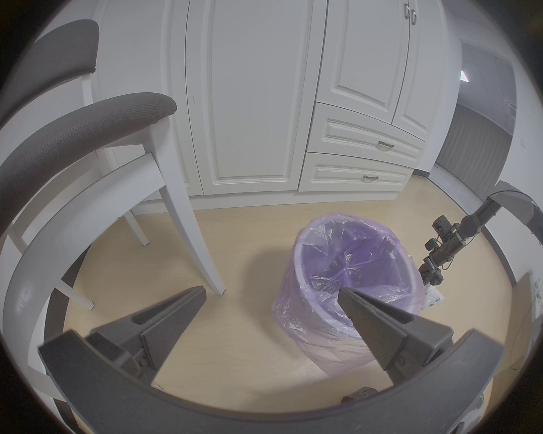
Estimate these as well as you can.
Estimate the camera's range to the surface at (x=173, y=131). Roughly 38.1 cm.
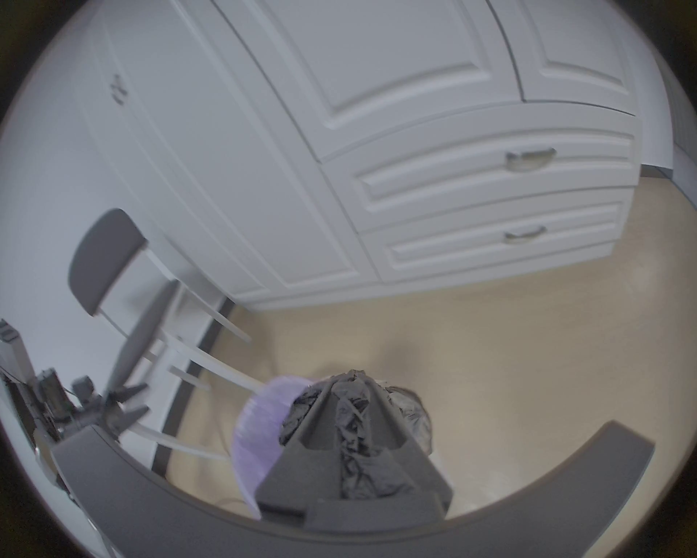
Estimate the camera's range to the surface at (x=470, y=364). Roughly 36.9 cm.
